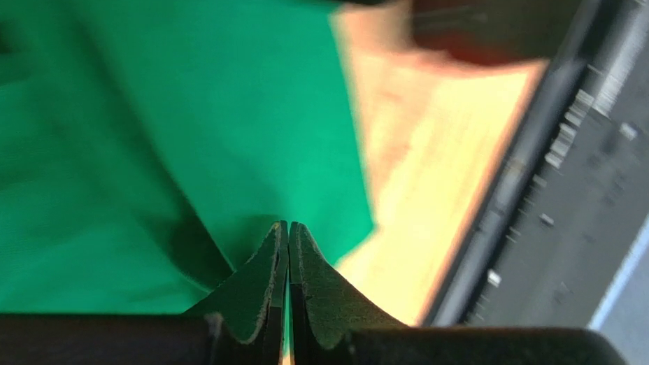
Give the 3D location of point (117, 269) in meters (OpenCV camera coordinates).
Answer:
(-0.073, 0.031, 0.154)

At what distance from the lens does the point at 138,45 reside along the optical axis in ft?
0.418

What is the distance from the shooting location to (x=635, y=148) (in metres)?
0.277

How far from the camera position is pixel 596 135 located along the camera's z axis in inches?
10.14

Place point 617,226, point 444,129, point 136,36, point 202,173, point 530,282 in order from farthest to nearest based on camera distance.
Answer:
point 617,226 > point 530,282 > point 444,129 > point 202,173 > point 136,36

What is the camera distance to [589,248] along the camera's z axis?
29.2cm

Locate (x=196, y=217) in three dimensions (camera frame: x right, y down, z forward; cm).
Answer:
(-4.5, 1.2, 15.6)

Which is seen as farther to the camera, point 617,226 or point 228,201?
point 617,226

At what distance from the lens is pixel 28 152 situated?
4.95 inches

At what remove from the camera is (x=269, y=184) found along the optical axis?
0.158m

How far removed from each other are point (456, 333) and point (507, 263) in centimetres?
25.0

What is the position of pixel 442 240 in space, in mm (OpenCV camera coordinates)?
(59, 29, 233)

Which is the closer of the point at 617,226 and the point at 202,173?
the point at 202,173

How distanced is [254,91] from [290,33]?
0.021 m

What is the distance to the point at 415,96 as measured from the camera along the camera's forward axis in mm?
193

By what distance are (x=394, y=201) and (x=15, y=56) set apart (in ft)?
0.505

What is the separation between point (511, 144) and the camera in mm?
235

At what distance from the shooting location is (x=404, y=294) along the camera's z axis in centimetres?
23.4

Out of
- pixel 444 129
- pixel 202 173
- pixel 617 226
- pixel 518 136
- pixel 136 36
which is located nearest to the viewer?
pixel 136 36

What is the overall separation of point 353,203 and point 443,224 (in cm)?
7.2

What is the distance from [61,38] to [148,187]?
52 mm

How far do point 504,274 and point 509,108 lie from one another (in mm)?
99

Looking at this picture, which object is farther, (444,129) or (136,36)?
(444,129)
